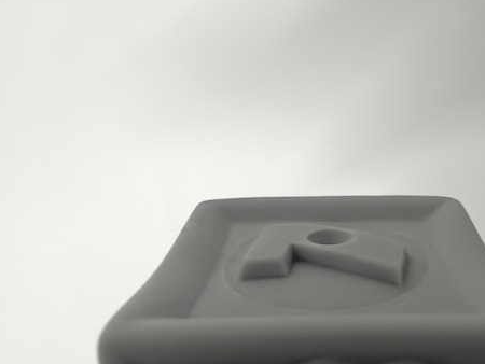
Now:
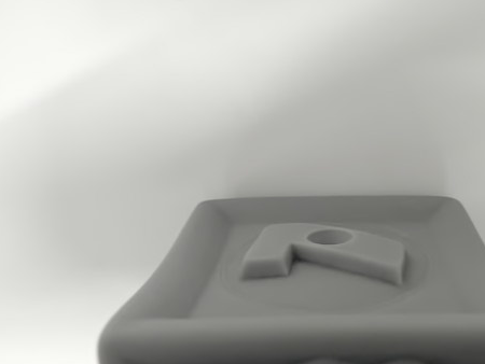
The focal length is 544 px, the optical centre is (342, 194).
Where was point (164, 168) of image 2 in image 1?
out of view
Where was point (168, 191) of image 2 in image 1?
out of view
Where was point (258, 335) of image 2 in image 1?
moved
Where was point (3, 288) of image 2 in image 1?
out of view
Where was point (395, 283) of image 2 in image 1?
moved
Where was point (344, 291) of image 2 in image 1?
moved
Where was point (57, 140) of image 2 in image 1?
out of view
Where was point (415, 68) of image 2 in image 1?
[26, 286]
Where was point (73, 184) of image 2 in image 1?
out of view
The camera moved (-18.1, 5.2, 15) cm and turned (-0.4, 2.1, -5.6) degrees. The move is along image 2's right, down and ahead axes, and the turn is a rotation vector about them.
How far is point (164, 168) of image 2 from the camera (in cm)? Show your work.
In image 1: out of view, so can't triangulate
Estimated depth ≈ 11.7 cm
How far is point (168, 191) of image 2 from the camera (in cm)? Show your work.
In image 1: out of view, so can't triangulate
Estimated depth ≈ 11.8 cm
